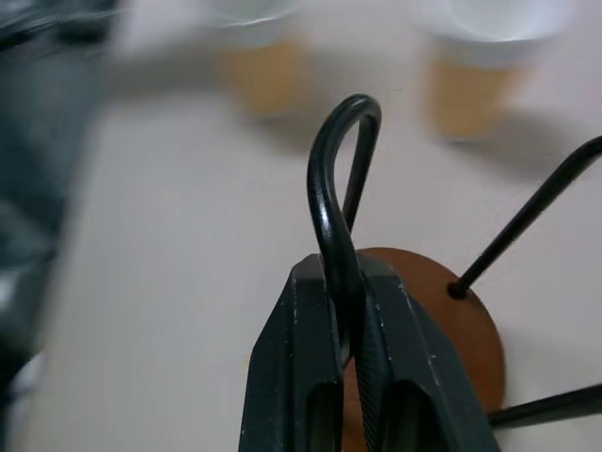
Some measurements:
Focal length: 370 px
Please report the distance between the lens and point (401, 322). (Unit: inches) around 2.6 in
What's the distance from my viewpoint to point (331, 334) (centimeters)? around 6.3 cm
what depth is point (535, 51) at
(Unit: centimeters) around 21.3 cm
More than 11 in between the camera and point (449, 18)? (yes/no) no
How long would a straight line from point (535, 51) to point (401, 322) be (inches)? around 8.8 in
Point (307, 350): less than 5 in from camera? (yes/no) yes
